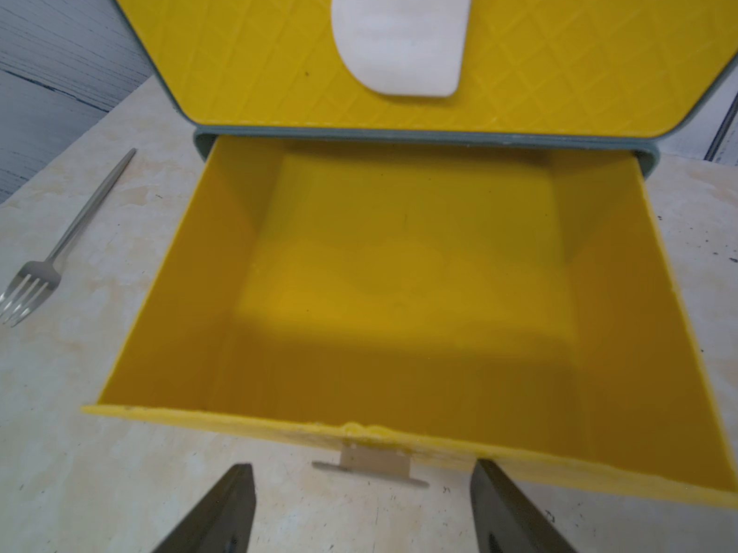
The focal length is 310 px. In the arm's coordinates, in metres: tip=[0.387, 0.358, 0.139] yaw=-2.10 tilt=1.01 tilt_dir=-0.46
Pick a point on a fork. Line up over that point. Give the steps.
Fork: pixel (37, 279)
Where the gripper would land: (385, 481)
Offset right in the picture ≈ -0.319 m
Offset up in the picture ≈ 0.148 m
Picture right, in the arm's axes = (cos(yaw), sin(yaw)) = (cos(-2.10), sin(-2.10)) = (-0.505, -0.863)
Picture up, in the arm's axes = (-sin(yaw), cos(yaw)) = (0.863, -0.505)
Move = offset right · picture right + offset up · picture up = -0.319 · (-0.505, -0.863) + 0.148 · (0.863, -0.505) = (0.289, 0.201) m
Target = tip + move = (0.387, 0.358) + (0.289, 0.201) = (0.676, 0.559) m
Length of the move = √(0.289² + 0.201²) = 0.352 m
Already lined up (within 0.02 m)? 0.352 ≥ 0.02, so no
